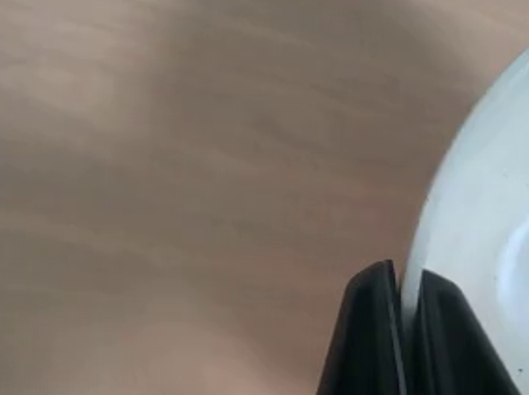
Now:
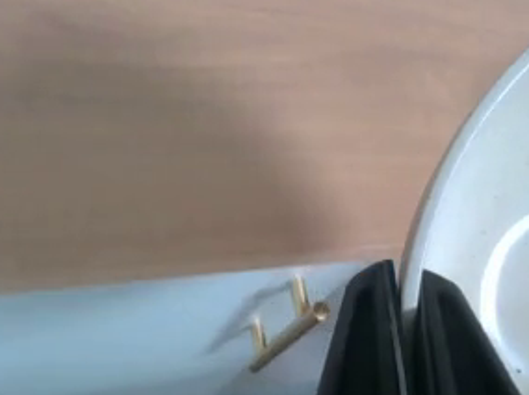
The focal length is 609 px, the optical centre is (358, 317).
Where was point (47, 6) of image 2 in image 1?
[269, 107]
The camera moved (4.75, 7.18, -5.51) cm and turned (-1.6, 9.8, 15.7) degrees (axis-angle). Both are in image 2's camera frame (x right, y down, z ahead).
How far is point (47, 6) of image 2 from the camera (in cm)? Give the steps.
In image 1: (269, 107)
Lens distortion: small
With the camera's turn undone = (269, 107) rotated by (1.6, -9.8, -15.7) degrees = (98, 126)
Disparity in y = 126 - 6 = 120 px
Pixels from centre = 126 - 317 = -191 px
Depth = (focal length * move down - pixels from centre * move ahead) / disparity = (609 * 7.18 - (-191) * (-5.51)) / 120 = (4372.62 - 1052.41) / 120 = 3320.21 / 120 = 27.7 cm
